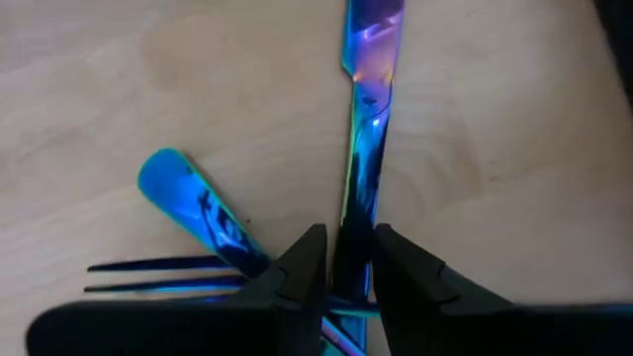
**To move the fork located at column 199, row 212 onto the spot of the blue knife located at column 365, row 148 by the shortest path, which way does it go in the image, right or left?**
right

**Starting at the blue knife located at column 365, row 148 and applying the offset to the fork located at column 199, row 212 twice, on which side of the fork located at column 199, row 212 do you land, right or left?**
left

